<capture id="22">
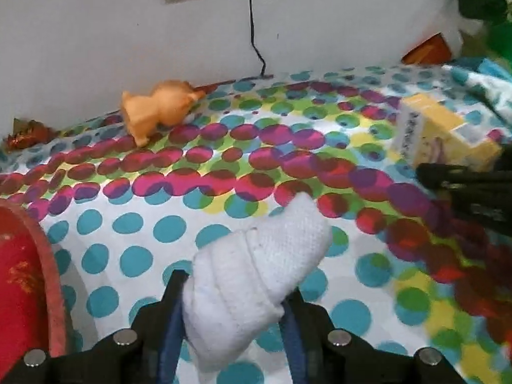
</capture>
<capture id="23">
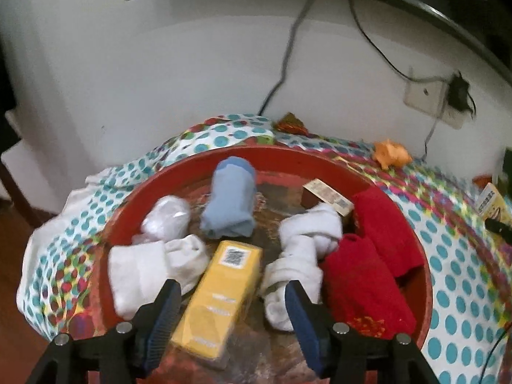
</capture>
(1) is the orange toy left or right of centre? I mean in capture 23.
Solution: right
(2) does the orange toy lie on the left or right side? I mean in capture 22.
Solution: left
